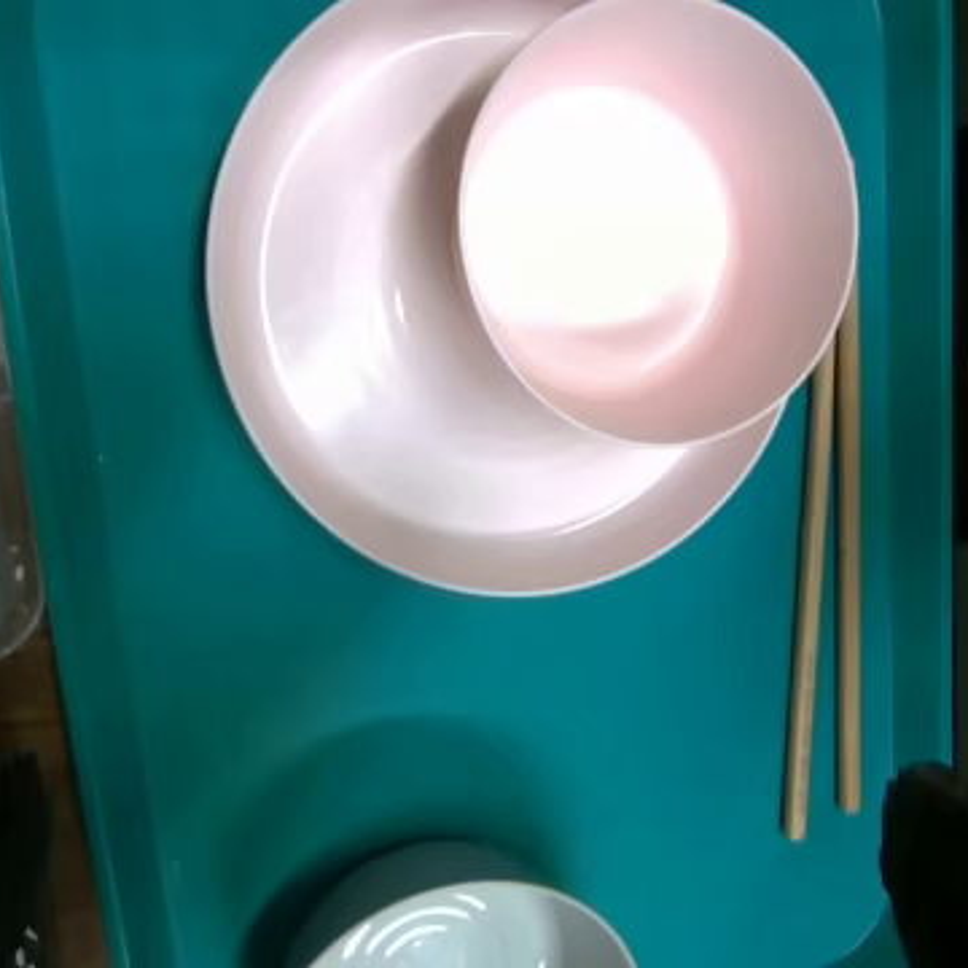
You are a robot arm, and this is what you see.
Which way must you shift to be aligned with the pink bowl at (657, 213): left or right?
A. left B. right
B. right
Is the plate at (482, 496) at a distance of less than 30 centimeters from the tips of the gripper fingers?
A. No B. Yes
B. Yes
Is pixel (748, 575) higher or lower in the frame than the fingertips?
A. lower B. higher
B. higher
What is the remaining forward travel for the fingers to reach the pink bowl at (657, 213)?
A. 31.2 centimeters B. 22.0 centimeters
B. 22.0 centimeters
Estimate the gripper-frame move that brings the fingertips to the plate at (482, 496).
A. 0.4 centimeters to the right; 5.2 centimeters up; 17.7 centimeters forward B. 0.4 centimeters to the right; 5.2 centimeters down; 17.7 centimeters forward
B. 0.4 centimeters to the right; 5.2 centimeters down; 17.7 centimeters forward
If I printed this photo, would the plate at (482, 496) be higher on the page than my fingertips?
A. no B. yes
B. yes
